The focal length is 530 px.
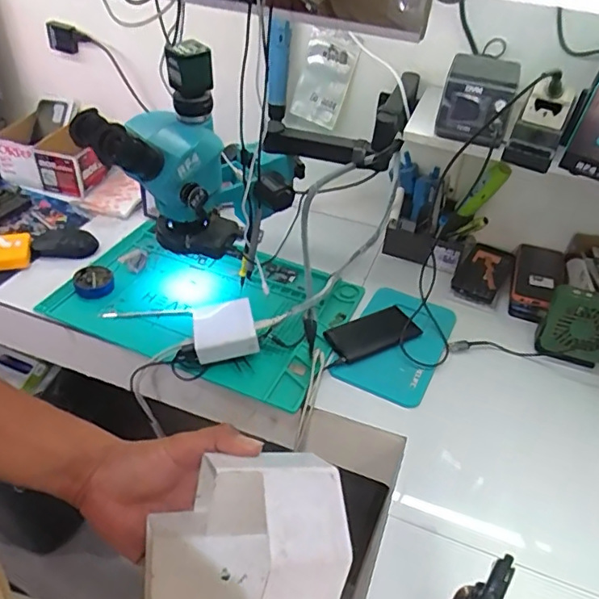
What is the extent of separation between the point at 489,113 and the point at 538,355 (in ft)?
1.255

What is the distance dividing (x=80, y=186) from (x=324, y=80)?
1.660 feet

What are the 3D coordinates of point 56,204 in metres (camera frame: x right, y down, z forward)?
(-0.461, -0.180, 1.012)

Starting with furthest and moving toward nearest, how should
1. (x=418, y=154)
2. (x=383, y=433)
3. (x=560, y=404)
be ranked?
(x=418, y=154), (x=560, y=404), (x=383, y=433)

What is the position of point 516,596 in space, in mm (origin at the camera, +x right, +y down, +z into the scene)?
(220, 301, 540)

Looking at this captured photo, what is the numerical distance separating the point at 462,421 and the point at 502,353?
0.427 feet

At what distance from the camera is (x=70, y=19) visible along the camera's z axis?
3.103 ft

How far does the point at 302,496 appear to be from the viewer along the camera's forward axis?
34.7cm

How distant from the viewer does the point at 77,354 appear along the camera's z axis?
2.745 ft

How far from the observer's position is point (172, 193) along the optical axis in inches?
26.60

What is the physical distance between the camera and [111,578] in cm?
123.5

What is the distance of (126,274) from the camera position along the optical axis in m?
0.879

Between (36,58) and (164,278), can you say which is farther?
(36,58)

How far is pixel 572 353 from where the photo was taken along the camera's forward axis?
2.591ft

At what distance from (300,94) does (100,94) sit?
417 millimetres

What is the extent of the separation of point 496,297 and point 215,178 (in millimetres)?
510

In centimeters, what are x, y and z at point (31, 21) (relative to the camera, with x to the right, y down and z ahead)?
(-48.9, -50.8, 97.4)

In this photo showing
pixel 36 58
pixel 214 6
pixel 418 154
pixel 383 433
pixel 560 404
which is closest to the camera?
pixel 214 6

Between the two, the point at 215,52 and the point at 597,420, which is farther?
the point at 597,420

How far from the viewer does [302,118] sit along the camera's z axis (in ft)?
2.909

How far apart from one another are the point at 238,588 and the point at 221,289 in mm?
578

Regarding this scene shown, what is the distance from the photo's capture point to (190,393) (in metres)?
0.810
